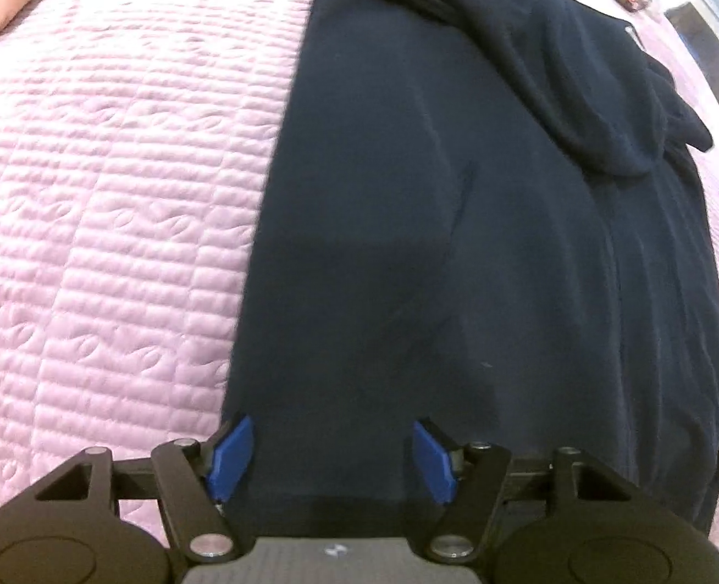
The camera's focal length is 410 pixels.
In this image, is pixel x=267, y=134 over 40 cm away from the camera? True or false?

False

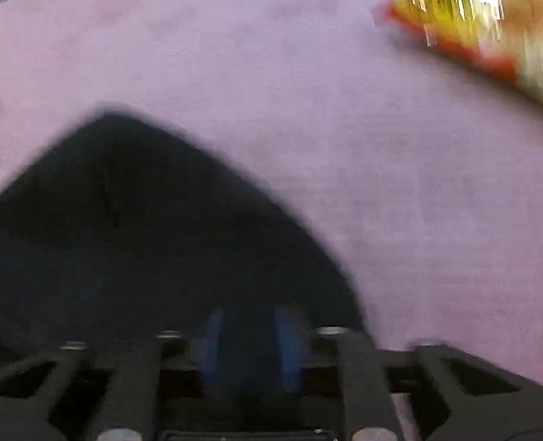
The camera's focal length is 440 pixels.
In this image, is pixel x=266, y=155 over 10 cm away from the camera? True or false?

True

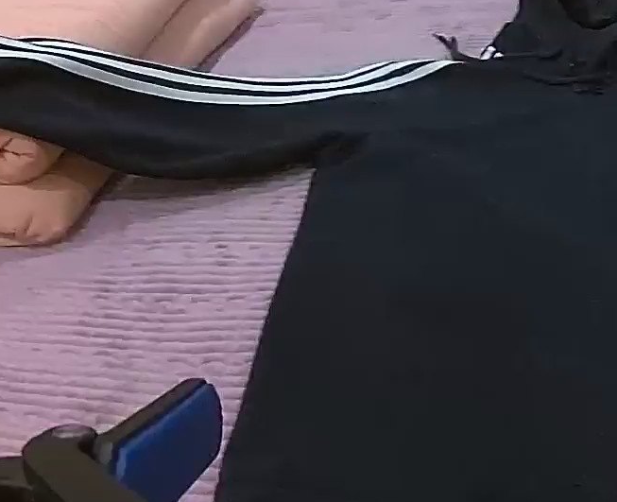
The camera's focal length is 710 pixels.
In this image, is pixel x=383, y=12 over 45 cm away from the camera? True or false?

True

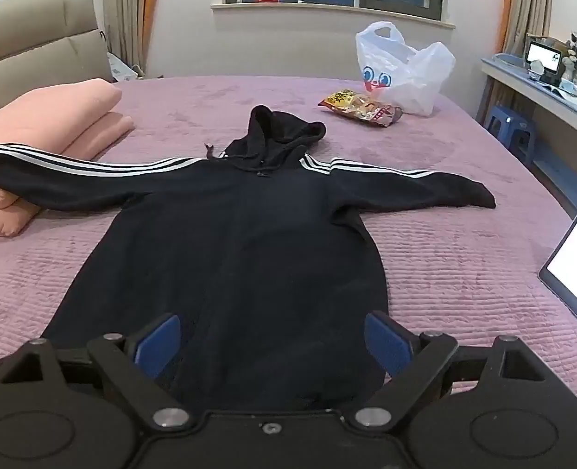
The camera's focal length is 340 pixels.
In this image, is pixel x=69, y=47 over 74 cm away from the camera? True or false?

True

